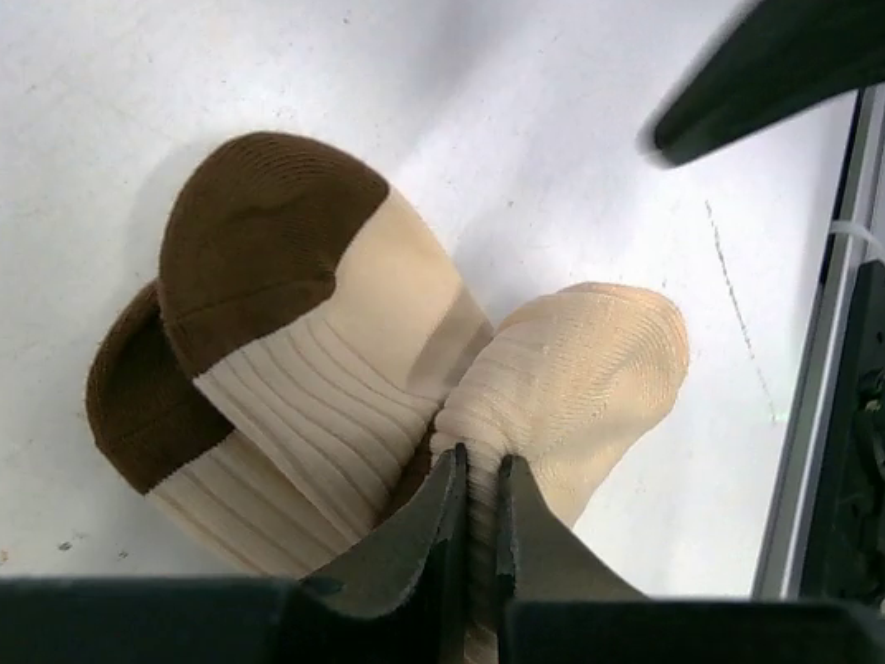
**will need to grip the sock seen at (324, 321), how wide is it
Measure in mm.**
74

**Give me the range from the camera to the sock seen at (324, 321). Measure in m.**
0.156

